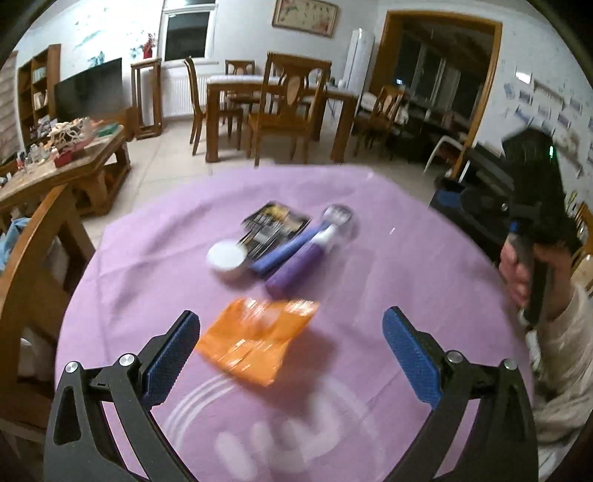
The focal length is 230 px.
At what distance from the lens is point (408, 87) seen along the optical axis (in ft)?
11.144

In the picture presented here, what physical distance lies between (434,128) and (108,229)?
4.179 m

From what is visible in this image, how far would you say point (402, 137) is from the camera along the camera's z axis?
266.6 centimetres

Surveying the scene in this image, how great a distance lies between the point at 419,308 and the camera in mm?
209

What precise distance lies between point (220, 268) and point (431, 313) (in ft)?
0.714

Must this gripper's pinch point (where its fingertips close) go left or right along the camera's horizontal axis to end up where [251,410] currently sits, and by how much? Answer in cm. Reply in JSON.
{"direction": "left", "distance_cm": 2.8}

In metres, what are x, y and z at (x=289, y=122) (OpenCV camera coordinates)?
(-0.022, -1.000, 1.606)

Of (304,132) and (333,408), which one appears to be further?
(304,132)

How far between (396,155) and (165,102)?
3.619 metres

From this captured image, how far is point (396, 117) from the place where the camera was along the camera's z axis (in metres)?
2.513

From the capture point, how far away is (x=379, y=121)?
2.643 meters

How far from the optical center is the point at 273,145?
8.092ft

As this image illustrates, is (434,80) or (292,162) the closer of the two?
(292,162)

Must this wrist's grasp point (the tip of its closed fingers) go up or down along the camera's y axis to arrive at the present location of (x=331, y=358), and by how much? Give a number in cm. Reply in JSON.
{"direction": "down", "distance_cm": 5.1}

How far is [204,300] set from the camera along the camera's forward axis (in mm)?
183

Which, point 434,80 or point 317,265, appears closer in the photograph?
point 317,265

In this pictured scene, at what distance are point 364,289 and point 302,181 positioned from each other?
0.670 feet

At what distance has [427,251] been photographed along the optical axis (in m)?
0.278

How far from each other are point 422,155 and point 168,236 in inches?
150.83

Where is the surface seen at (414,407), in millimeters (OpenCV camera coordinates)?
(100, 130, 134)

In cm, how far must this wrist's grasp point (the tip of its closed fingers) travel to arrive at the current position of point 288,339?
2.9

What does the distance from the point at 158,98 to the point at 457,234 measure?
360.4cm

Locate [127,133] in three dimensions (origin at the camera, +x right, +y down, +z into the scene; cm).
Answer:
(-228.3, -160.0, 225.2)

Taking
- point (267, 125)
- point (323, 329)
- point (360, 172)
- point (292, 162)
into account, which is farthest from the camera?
point (292, 162)

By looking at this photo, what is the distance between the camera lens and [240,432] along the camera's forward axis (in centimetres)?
11.3

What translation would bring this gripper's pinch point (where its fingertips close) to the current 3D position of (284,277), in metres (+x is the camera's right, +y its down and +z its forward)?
(-0.006, -0.011, 0.060)

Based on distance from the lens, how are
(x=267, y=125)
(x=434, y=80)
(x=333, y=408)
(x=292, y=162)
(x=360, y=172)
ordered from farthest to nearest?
(x=434, y=80) > (x=292, y=162) > (x=267, y=125) > (x=360, y=172) > (x=333, y=408)
